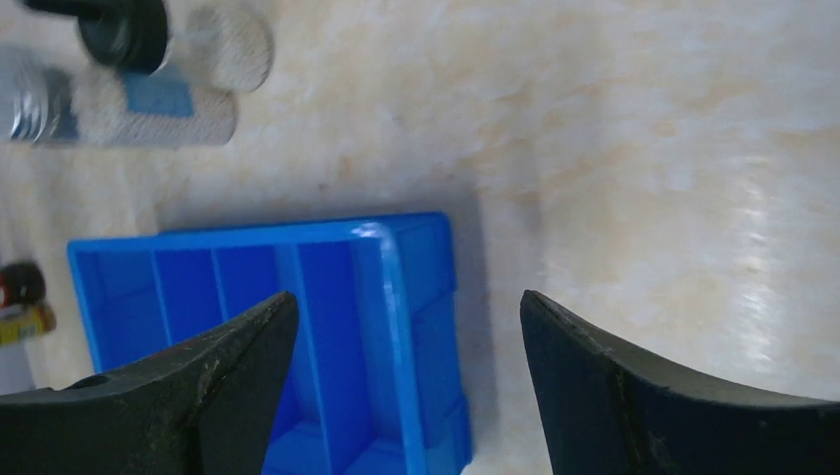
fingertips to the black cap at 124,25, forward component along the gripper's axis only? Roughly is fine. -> ~181 mm
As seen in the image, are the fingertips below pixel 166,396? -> No
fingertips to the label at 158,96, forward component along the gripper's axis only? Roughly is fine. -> ~198 mm
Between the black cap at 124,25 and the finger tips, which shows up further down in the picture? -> The finger tips
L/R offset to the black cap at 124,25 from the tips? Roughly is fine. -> Left 172 mm
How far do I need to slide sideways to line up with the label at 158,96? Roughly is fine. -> Left 185 mm
